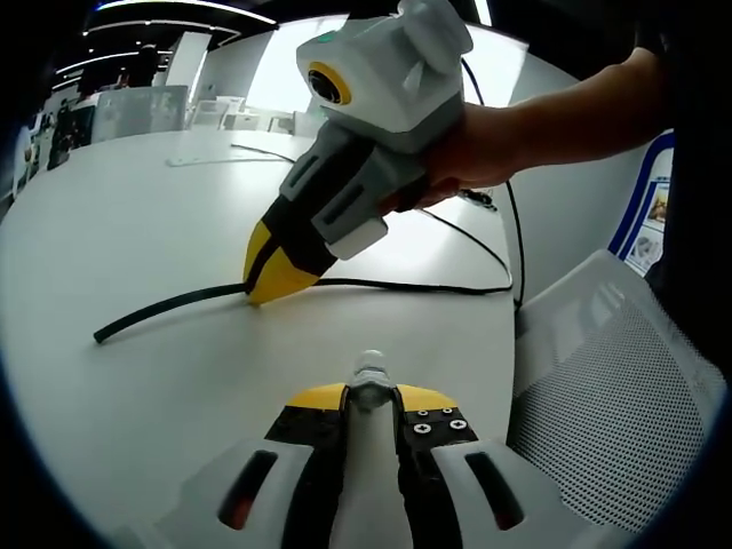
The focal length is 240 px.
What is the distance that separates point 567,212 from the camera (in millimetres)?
1613

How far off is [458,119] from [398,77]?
52 mm

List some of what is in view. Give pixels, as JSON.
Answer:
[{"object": "table", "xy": [136, 230]}, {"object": "cable gland", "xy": [368, 370]}]

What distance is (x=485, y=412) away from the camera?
14.3cm

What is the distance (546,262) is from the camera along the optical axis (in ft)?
6.239

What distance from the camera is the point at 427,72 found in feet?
0.253

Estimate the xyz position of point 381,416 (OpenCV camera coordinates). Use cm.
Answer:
(0.7, 7.9, 12.1)

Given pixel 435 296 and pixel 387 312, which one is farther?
pixel 435 296

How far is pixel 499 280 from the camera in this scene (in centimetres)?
36.7

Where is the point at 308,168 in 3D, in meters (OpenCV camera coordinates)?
(-0.038, -0.067, 0.137)

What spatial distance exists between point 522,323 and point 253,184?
1.506 ft

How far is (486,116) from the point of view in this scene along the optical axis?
112mm

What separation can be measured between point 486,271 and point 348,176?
1.090 feet

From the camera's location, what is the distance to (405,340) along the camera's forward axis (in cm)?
18.0

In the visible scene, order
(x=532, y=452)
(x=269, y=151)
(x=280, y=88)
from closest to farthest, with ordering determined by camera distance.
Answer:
(x=532, y=452), (x=269, y=151), (x=280, y=88)

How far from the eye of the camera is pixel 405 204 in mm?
135

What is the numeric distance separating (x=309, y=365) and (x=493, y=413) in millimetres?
138

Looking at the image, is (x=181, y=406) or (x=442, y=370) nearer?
(x=181, y=406)
